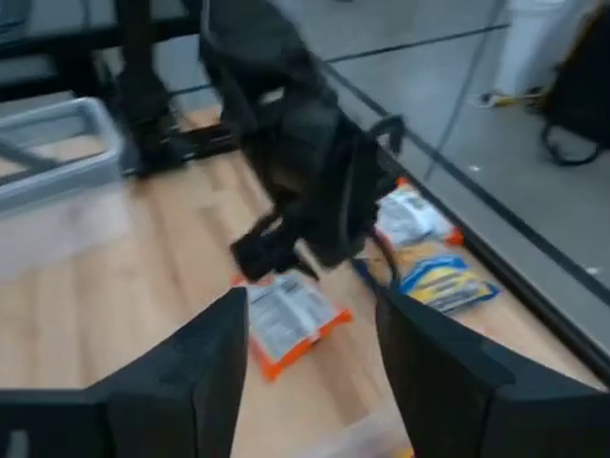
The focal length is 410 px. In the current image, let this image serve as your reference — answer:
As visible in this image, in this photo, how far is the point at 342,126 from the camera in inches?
11.69

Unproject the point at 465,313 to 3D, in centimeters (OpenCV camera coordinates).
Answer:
(19.8, 10.5, 52.3)

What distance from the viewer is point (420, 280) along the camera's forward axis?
0.500 meters

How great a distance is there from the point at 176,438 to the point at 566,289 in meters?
1.914

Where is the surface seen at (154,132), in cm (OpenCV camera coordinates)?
(-25.9, -16.4, 69.0)

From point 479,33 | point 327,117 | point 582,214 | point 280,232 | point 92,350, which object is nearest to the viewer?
point 327,117

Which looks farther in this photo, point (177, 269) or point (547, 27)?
point (547, 27)

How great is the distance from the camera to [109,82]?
3.134 feet

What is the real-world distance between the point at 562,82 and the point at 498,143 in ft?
1.361

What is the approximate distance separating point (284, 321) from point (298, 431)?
0.379 ft

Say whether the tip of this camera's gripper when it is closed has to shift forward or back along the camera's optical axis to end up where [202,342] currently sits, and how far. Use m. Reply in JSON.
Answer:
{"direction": "back", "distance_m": 0.038}

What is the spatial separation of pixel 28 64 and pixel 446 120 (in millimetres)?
2248

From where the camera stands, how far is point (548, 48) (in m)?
2.489

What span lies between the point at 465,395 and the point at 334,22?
412.5 cm

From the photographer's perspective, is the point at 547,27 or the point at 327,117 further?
the point at 547,27

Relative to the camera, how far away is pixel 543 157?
7.506 ft

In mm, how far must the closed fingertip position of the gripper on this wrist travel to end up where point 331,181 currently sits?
216

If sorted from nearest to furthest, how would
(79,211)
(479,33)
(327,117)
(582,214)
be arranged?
1. (327,117)
2. (79,211)
3. (582,214)
4. (479,33)

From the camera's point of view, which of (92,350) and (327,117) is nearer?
(327,117)

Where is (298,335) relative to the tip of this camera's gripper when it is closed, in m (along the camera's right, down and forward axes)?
(-0.012, 0.100, 0.355)

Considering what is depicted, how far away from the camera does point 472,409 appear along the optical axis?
6.5cm

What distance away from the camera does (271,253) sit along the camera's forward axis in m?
0.405

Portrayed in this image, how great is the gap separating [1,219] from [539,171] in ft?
7.703

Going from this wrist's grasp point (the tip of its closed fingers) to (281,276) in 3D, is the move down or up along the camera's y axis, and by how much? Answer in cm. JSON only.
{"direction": "down", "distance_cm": 4.0}

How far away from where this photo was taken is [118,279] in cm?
54.4

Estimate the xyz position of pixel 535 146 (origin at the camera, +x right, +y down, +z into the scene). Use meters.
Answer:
(1.272, -0.454, 2.357)

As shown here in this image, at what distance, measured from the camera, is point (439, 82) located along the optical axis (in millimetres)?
2909
